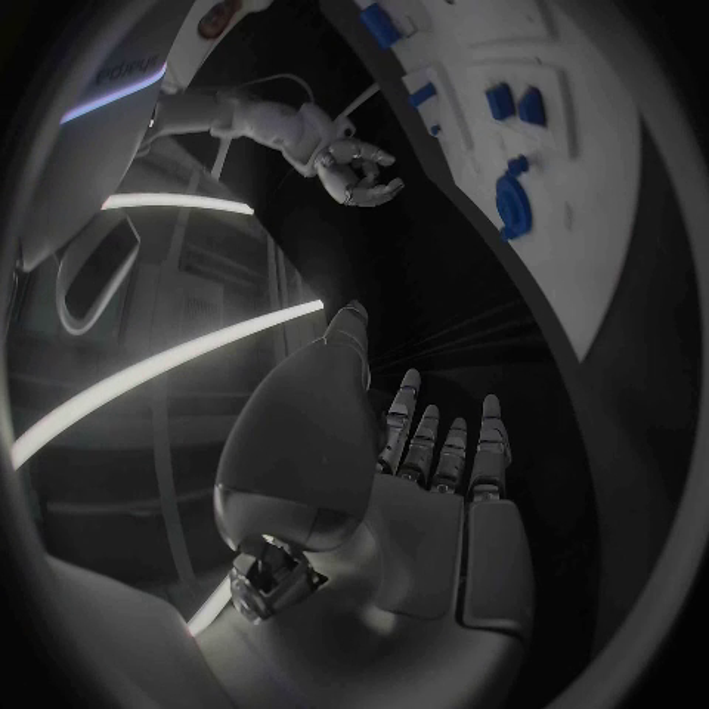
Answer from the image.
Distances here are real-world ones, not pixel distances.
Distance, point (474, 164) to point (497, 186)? Approx. 8.3 cm.
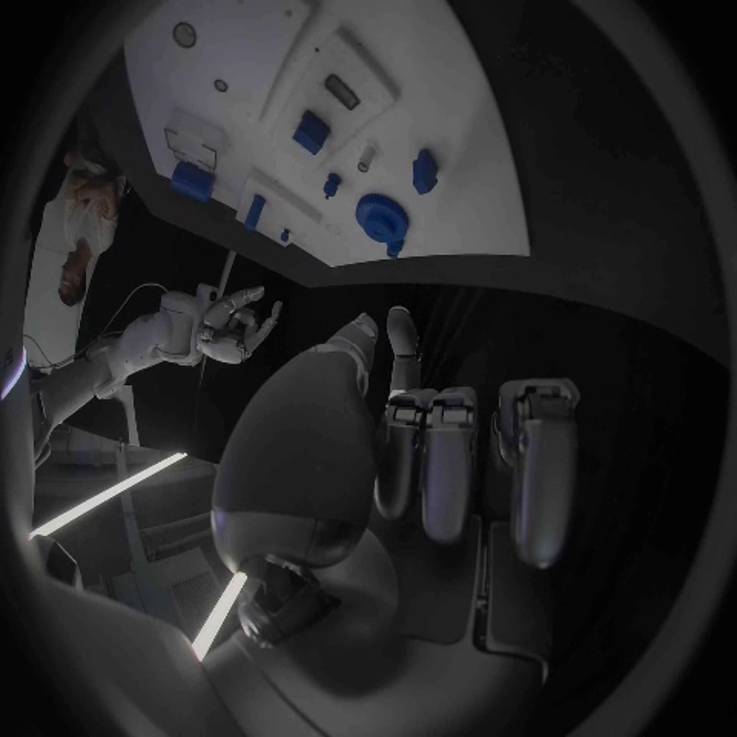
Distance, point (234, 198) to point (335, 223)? Approx. 17.6 cm.
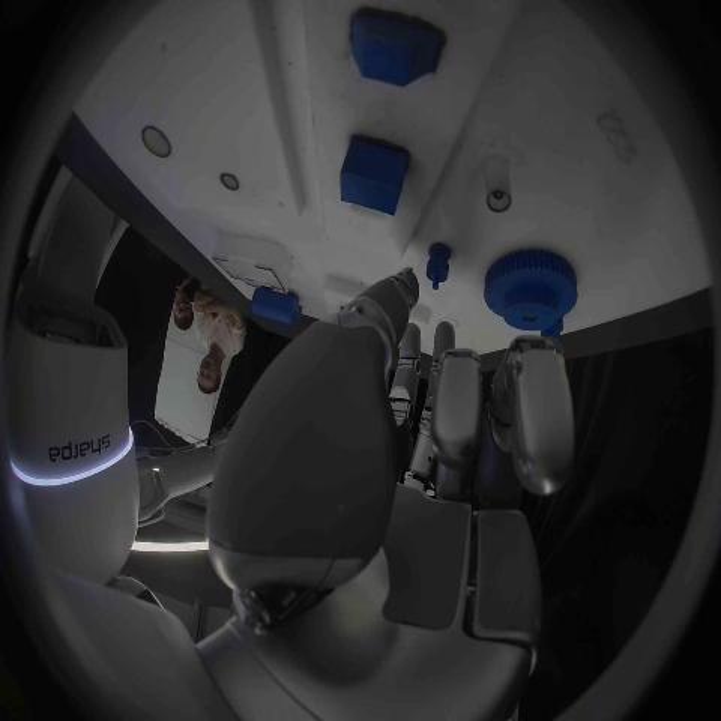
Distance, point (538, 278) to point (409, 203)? Approx. 7.7 cm.
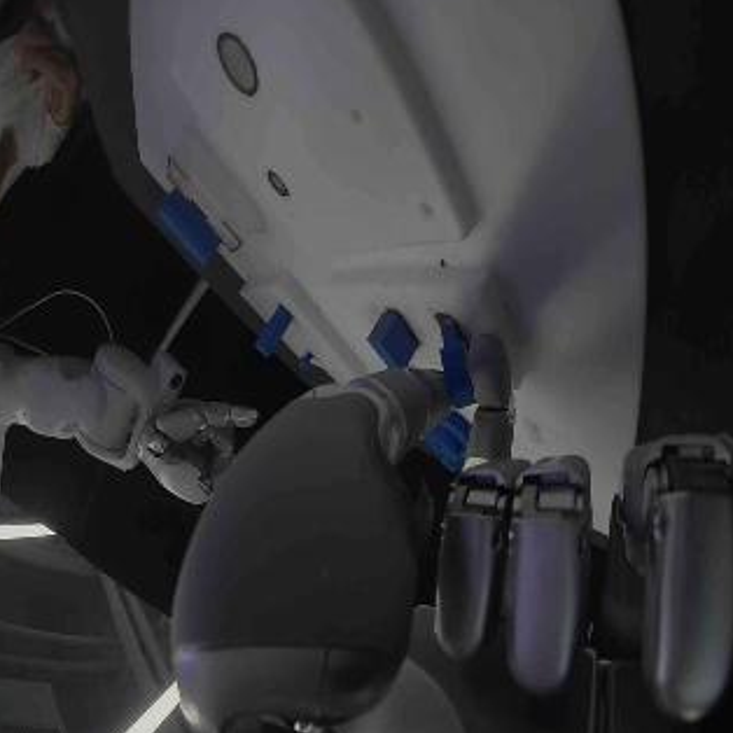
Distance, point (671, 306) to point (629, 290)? Approx. 1.3 cm.
